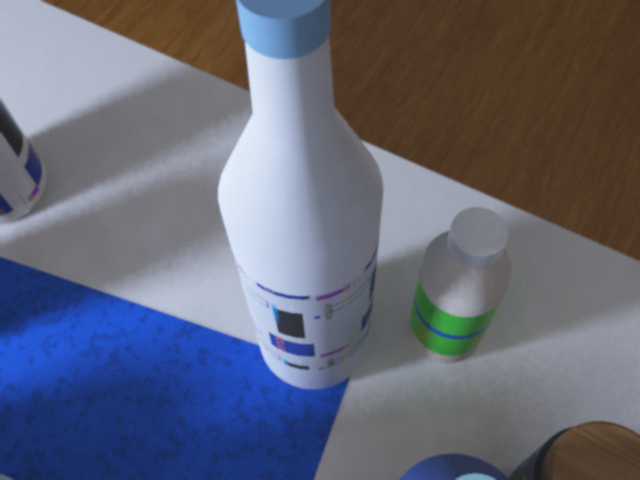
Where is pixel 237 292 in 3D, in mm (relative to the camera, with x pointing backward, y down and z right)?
(-497, 38, -60)

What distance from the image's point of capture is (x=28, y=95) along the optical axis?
1.947 ft

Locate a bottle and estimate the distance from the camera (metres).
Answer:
(460,286), 0.377 metres

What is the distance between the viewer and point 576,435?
342 millimetres

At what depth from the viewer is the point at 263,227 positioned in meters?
0.29

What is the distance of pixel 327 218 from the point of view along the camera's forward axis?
0.29 metres

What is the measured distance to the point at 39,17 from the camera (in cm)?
64.0

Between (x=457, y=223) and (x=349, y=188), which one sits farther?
(x=457, y=223)

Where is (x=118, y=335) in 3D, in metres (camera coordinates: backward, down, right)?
(-0.482, 0.067, -0.141)

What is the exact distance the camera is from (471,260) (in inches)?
14.14

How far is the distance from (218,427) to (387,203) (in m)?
0.21

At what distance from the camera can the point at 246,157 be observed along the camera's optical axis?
11.02 inches

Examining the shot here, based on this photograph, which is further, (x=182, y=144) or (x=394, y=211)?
(x=182, y=144)

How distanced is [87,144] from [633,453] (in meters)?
0.45

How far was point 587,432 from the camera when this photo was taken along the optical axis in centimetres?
34.2

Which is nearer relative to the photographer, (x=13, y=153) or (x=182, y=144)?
(x=13, y=153)

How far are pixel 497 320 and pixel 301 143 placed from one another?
0.894 ft

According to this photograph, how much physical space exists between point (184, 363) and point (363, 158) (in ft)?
0.79
